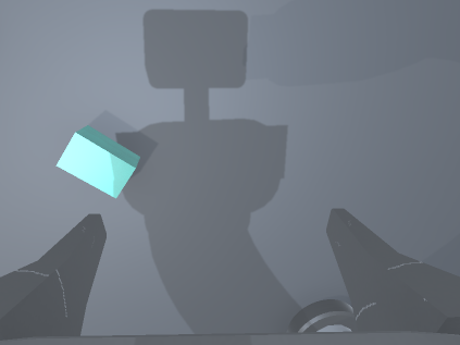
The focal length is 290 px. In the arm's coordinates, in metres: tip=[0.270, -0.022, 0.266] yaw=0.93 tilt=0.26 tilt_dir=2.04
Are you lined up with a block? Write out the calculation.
Block: at (98, 160)
Where the gripper would land: (190, 132)
Gap right in the image ≈ -0.072 m
Gap up in the image ≈ -0.012 m
Image right, in the arm's axes = (cos(yaw), sin(yaw)) = (cos(0.93), sin(0.93)) = (0.598, 0.802)
Image up, in the arm's axes = (-sin(yaw), cos(yaw)) = (-0.802, 0.598)
Move = gap right · image right + gap up · image up = -0.072 · (0.598, 0.802) + (-0.012) · (-0.802, 0.598) = (-0.033, -0.065) m
Goal = tip + move = (0.270, -0.022) + (-0.033, -0.065) = (0.237, -0.087) m
Length of the move = √((-0.033)² + (-0.065)²) = 0.073 m
Lined up (within 0.02 m)? 0.073 ≥ 0.02, so no
